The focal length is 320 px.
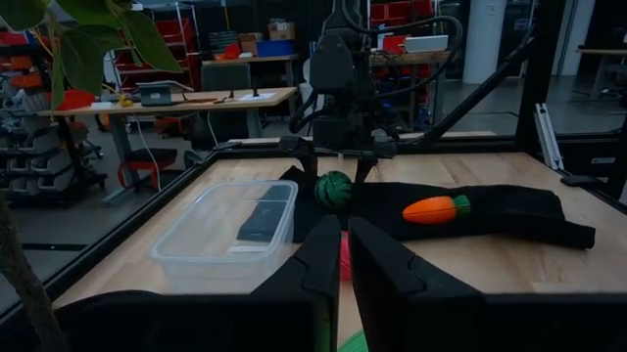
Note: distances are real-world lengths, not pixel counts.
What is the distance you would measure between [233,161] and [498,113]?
3634 mm

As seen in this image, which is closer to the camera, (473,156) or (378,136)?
(378,136)

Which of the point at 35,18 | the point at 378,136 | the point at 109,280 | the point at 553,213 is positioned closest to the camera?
the point at 35,18

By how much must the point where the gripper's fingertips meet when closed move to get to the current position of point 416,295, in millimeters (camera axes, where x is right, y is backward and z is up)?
(8, 52, -2)

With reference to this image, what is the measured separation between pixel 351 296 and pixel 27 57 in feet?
10.479

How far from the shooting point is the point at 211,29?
16.332 feet

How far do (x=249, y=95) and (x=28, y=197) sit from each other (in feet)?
7.135

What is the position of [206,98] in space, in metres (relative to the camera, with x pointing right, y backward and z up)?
(-0.833, -2.406, 0.617)

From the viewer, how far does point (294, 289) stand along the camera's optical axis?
6.0cm

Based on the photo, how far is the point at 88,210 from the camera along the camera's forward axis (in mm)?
2637

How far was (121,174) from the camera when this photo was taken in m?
2.776

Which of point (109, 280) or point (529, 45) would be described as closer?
point (109, 280)

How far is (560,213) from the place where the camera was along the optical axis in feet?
1.423

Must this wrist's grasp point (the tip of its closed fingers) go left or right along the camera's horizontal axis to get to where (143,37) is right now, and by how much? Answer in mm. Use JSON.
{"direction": "left", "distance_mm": 92}

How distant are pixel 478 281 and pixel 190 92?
270.8 centimetres

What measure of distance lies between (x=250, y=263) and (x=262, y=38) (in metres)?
5.430

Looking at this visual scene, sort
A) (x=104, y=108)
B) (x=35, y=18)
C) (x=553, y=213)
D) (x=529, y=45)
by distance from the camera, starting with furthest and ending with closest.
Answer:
(x=104, y=108) → (x=529, y=45) → (x=553, y=213) → (x=35, y=18)

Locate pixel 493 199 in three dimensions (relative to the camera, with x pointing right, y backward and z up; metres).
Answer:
(0.265, -0.471, -0.031)

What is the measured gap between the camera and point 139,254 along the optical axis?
1.457 ft

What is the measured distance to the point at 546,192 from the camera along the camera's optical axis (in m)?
0.482

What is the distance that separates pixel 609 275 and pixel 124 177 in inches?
124.89

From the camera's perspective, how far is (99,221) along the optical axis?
2455 mm

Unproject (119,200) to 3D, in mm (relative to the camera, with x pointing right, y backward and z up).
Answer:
(-1731, -2770, -192)

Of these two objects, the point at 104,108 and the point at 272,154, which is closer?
the point at 272,154

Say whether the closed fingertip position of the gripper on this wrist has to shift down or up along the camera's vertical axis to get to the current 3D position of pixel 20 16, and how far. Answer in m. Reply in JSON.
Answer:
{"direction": "up", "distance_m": 0.096}

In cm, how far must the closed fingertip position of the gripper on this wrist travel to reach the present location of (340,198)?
39.1

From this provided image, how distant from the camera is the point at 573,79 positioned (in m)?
4.675
